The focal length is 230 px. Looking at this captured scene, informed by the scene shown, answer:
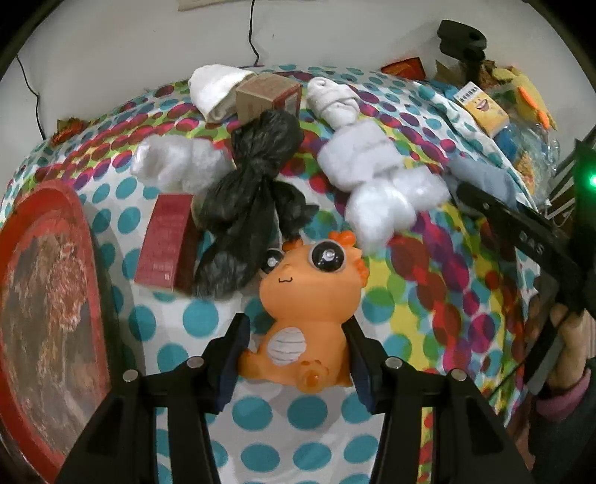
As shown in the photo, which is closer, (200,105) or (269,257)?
(269,257)

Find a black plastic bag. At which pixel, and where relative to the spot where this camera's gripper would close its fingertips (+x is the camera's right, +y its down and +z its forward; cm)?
[248, 209], offset (-2.7, -6.3, -0.1)

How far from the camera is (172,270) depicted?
0.358ft

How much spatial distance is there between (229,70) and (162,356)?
0.243 meters

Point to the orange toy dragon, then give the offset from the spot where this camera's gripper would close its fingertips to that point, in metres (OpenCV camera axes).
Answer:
(307, 313), offset (0.006, -0.012, -0.039)

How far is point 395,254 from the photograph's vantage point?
15.3 centimetres

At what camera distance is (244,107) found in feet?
0.530

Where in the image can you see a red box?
(166, 242)

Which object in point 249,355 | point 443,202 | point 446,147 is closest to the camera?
point 249,355

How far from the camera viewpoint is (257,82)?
0.492 feet

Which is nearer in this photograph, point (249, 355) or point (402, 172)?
point (249, 355)

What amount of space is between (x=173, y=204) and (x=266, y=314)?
87mm

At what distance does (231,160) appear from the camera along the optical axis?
142 millimetres

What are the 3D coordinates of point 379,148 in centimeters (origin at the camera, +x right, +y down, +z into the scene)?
(5.6, -7.2, 13.2)

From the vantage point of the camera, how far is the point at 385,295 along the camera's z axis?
14.2cm

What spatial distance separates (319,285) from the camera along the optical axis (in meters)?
0.092

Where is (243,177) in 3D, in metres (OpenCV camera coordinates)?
(-0.031, -0.049, 0.133)

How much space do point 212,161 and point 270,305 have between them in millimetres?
99

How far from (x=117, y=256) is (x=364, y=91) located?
0.325m

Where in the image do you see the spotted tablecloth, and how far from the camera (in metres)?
[410, 317], 0.138 metres

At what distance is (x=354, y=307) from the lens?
0.327 feet
